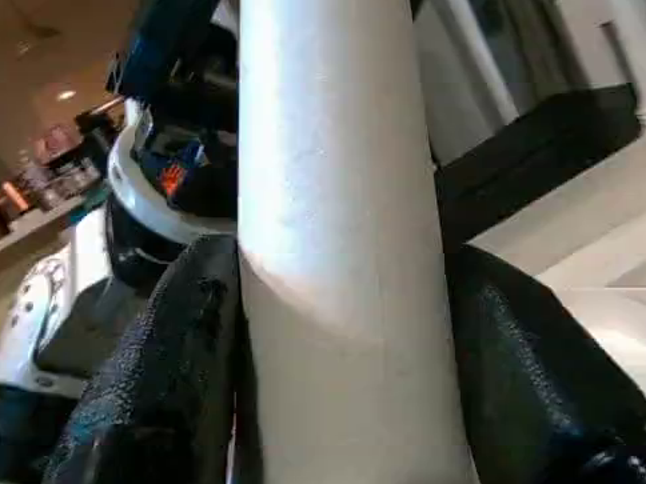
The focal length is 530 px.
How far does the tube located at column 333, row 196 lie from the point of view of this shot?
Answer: about 8.9 cm
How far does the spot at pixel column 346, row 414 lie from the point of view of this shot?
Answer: about 8.3 cm
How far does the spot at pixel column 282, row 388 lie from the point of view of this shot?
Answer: about 8.6 cm
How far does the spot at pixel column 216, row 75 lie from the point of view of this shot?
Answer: about 20.3 cm
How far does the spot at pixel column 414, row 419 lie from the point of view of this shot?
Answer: about 8.5 cm
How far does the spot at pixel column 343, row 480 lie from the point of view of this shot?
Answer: about 8.1 cm
